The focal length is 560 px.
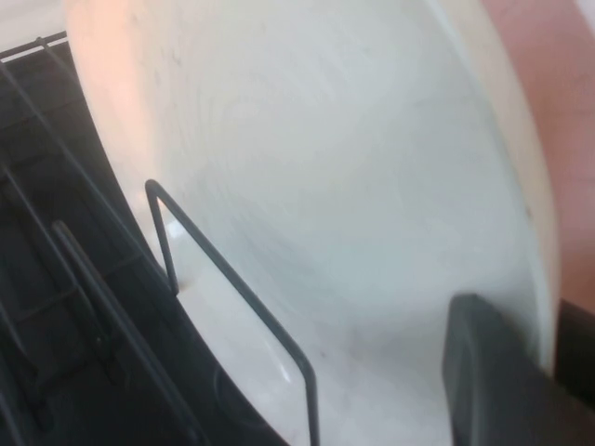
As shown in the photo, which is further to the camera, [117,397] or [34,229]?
[34,229]

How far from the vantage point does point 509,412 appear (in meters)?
0.071

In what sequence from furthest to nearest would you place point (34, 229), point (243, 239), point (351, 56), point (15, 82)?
1. point (15, 82)
2. point (34, 229)
3. point (243, 239)
4. point (351, 56)

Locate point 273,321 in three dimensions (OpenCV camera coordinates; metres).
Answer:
(-0.006, 0.033, 0.200)

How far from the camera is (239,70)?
0.154 m

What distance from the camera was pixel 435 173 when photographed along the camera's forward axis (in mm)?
118

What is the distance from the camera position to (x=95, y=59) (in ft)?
0.631

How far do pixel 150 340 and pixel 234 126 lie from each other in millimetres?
107

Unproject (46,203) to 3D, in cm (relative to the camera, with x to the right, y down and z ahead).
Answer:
(-11.9, -1.3, 27.5)

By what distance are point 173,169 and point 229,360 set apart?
0.077m

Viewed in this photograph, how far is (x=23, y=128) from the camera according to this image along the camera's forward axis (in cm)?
30.8

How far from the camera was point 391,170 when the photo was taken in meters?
0.128

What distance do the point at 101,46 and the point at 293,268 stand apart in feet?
0.320

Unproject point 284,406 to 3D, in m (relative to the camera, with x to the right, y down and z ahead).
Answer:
(-0.002, 0.065, 0.205)

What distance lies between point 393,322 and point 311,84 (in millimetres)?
66

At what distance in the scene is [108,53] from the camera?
0.624 ft

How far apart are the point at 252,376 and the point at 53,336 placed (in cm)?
8.5

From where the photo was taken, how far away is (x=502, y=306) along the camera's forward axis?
11.2 centimetres

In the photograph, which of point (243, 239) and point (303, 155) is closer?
point (303, 155)

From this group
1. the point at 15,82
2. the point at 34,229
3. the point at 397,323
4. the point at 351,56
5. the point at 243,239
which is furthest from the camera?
the point at 15,82

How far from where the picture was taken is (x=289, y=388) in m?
0.207

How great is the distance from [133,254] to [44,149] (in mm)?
93
